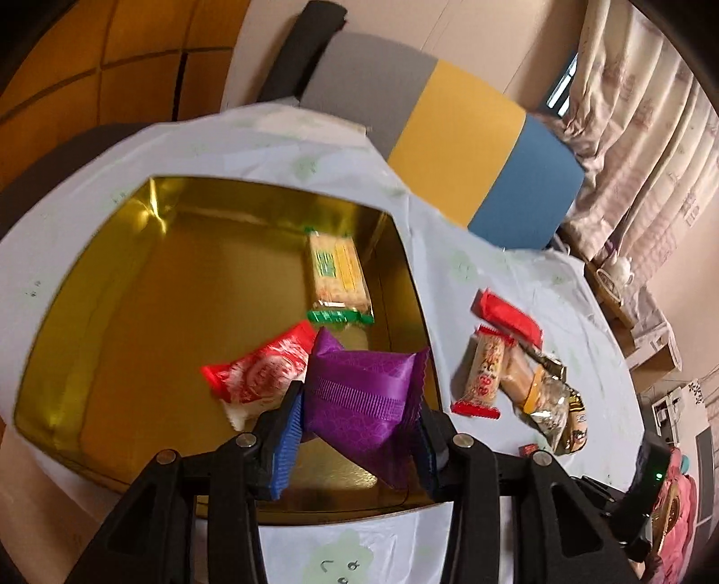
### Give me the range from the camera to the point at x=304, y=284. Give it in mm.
253 millimetres

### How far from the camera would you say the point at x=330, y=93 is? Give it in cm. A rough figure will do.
72 centimetres

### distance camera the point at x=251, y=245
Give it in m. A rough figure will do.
0.26 metres

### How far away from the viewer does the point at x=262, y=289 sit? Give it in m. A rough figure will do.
0.23 metres

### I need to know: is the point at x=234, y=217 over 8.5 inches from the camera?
Yes

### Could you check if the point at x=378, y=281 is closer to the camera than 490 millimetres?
Yes

